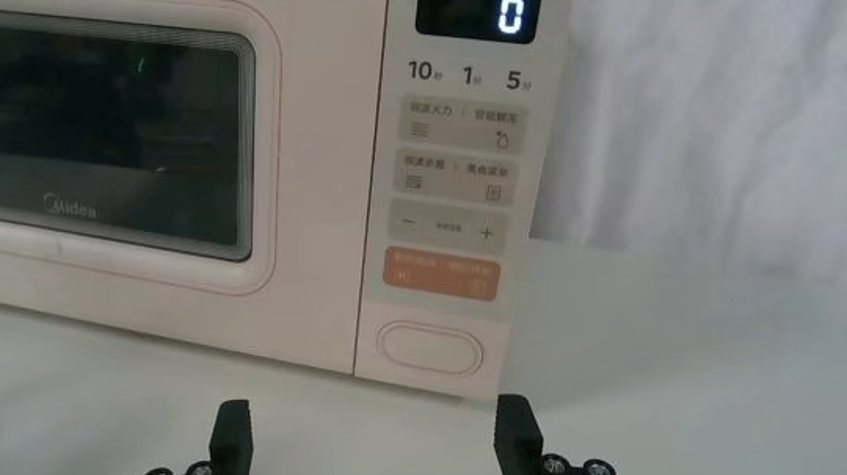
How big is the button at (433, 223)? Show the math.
True span ≈ 5.8 cm
Edge pixels: (390, 217), (506, 235)
Apparent span = sqrt((506 - 390)^2 + (235 - 217)^2) = 117 px
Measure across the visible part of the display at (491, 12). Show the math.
True span ≈ 5.2 cm
Edge pixels: (418, 6), (539, 16)
Apparent span = sqrt((539 - 418)^2 + (16 - 6)^2) = 121 px
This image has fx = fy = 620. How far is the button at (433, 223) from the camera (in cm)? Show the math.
Depth = focal length * true span / apparent span = 620 * 5.8 / 117 = 30.7 cm
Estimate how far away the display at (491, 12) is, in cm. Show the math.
Depth = focal length * true span / apparent span = 620 * 5.2 / 121 = 26.6 cm
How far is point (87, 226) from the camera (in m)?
0.363
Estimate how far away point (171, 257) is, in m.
0.357
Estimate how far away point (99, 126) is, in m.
0.337
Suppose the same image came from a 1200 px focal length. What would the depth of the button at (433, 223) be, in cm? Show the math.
Depth = focal length * true span / apparent span = 1200 * 5.8 / 117 = 59.5 cm
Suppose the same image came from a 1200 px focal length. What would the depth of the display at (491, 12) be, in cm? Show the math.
Depth = focal length * true span / apparent span = 1200 * 5.2 / 121 = 51.6 cm
